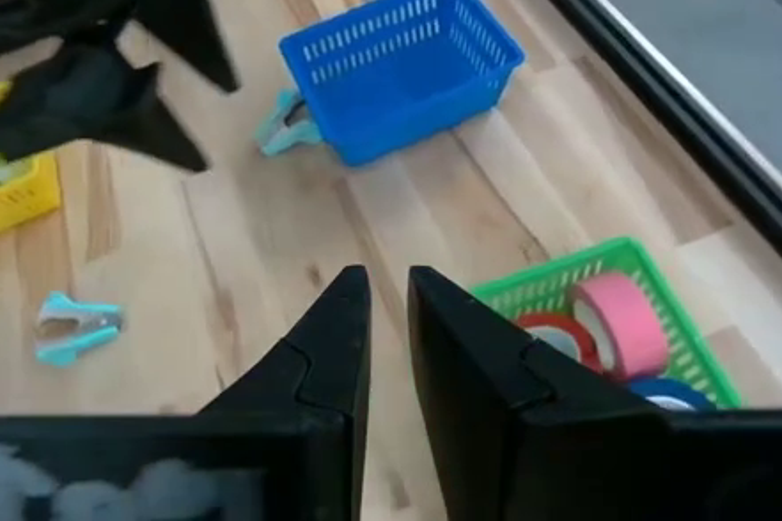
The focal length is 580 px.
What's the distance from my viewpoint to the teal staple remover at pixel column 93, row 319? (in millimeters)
411 millimeters.

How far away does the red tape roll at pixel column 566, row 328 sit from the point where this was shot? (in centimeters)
32.6 centimeters.

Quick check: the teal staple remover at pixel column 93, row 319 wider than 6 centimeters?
No.

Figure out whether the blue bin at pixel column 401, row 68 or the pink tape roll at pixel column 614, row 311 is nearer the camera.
The pink tape roll.

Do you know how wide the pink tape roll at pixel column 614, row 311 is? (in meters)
0.033 meters.

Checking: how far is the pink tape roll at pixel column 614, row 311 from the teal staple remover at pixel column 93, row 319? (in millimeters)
341 millimeters.

